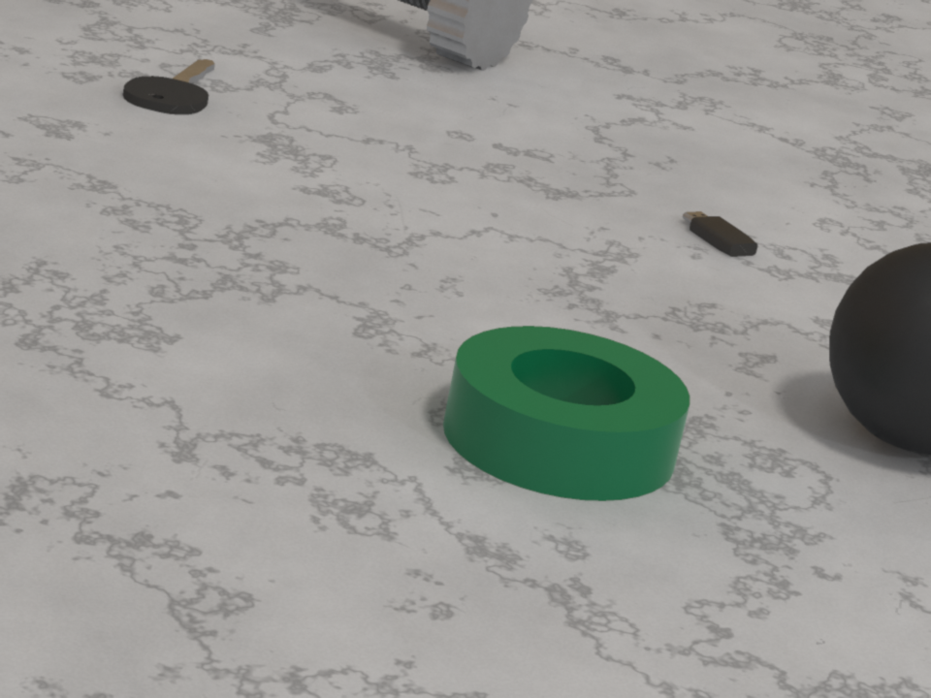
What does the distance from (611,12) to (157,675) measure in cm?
58.0

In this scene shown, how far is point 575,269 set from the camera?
694mm

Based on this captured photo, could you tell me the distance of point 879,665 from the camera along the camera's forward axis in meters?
0.51

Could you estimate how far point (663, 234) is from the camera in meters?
0.74

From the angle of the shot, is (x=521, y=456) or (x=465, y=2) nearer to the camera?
(x=521, y=456)

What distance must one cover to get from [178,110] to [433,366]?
191 millimetres

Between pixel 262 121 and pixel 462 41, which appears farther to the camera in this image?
pixel 462 41

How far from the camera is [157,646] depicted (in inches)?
18.18

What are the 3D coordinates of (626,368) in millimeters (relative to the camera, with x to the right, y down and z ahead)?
(41, 5, 584)

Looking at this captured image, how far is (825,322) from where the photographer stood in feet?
2.27

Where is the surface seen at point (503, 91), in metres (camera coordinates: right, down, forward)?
(0.014, -0.096, 0.847)

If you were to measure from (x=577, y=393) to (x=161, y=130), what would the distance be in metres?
0.21

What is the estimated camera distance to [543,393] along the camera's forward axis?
0.59m

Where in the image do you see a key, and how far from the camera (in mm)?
[171,90], 770 mm

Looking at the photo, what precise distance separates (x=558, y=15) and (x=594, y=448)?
1.452 ft

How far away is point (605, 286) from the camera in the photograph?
68.6 cm

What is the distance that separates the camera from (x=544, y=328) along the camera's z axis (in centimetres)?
59.9

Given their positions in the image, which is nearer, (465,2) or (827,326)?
(827,326)
